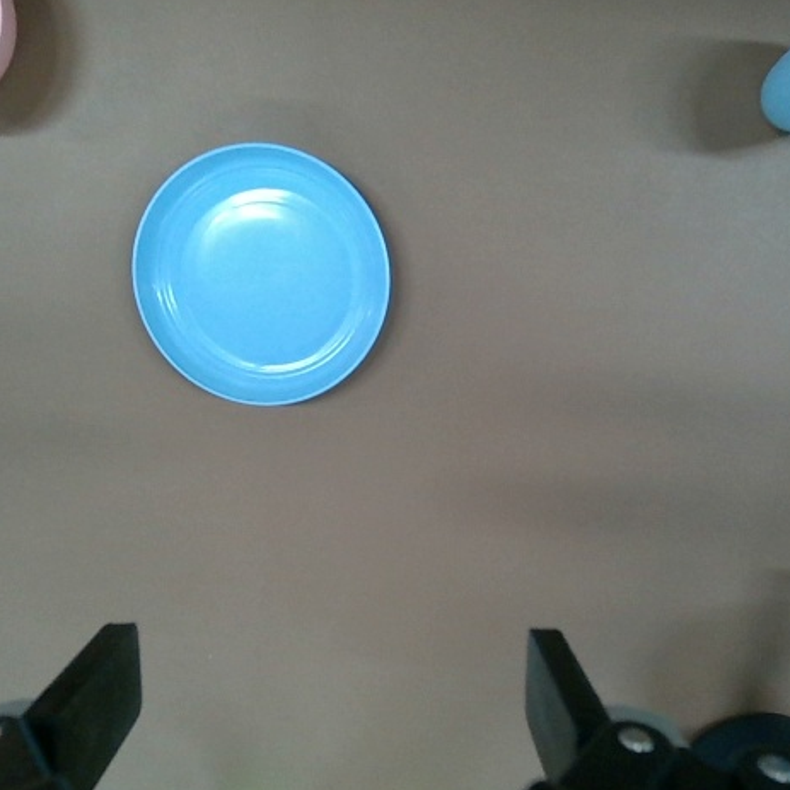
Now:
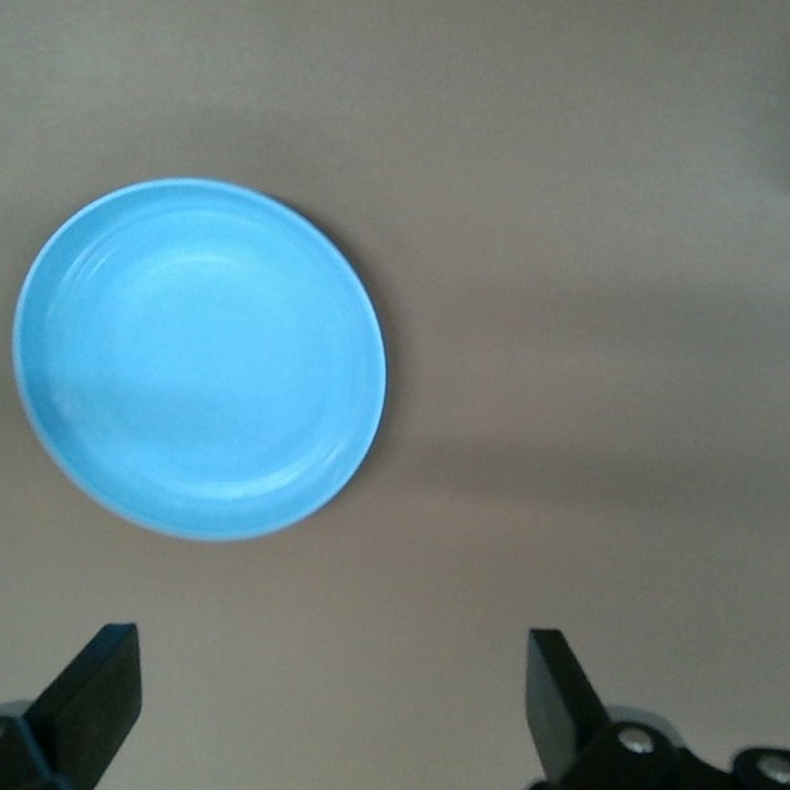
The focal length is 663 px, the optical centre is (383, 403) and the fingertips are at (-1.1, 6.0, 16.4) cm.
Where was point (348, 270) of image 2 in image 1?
[366, 208]
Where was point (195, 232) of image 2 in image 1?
[260, 183]
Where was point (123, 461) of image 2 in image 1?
[204, 347]
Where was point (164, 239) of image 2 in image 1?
[238, 188]
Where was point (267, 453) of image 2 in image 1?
[302, 346]
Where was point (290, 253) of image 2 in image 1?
[325, 199]
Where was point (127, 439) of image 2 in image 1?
[206, 333]
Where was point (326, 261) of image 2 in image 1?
[351, 203]
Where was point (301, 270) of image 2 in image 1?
[332, 212]
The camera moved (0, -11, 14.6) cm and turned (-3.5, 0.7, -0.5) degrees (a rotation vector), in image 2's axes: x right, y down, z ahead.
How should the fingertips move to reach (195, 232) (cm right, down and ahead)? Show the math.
In image 1: (260, 183)
Lens distortion: small
Without the rotation = (260, 183) rotated by (3.5, -0.7, 0.5) degrees = (251, 135)
Parallax in y = 135 - 232 = -97 px
Pixels from centre = 135 - 403 = -268 px
Depth = (focal length × move down - pixels from centre × move ahead) / parallax = (663 × (-11) - (-268) × 14.6) / (-97) = (-7293 - (-3912.8)) / (-97) = -3380.2 / (-97) = 34.8 cm
Right of the camera = (x - centre x) × depth / focal length = (195 - 383) × 34.8 / 663 = -9.9 cm
Down from the camera = (y - centre y) × depth / focal length = (232 - 403) × 34.8 / 663 = -9.0 cm
Offset = (right, down, depth) - fingertips = (-9.9, -9.0, 34.8) - (-1.1, 6.0, 16.4) = (-8.8, -15.0, 18.4) cm
Between the fingers? no
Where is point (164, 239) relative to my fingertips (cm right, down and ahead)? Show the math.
In image 1: (238, 188)
Lens distortion: small
Without the rotation = (238, 188) rotated by (3.5, -0.7, 0.5) degrees = (228, 140)
Parallax in y = 140 - 239 = -99 px
Pixels from centre = 140 - 403 = -263 px
Depth = (focal length × move down - pixels from centre × move ahead) / parallax = (663 × (-11) - (-263) × 14.6) / (-99) = (-7293 - (-3839.8)) / (-99) = -3453.2 / (-99) = 34.9 cm
Right of the camera = (x - centre x) × depth / focal length = (164 - 383) × 34.9 / 663 = -11.5 cm
Down from the camera = (y - centre y) × depth / focal length = (239 - 403) × 34.9 / 663 = -8.6 cm
Offset = (right, down, depth) - fingertips = (-11.5, -8.6, 34.9) - (-1.1, 6.0, 16.4) = (-10.4, -14.6, 18.5) cm
Between the fingers? no
